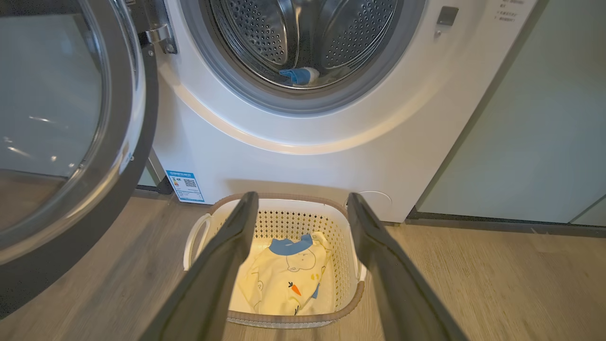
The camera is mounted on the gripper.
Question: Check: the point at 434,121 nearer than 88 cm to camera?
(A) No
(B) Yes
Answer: (B) Yes

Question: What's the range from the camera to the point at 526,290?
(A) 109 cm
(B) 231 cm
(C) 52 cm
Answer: (C) 52 cm

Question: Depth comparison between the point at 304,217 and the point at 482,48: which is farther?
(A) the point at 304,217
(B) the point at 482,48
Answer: (A) the point at 304,217

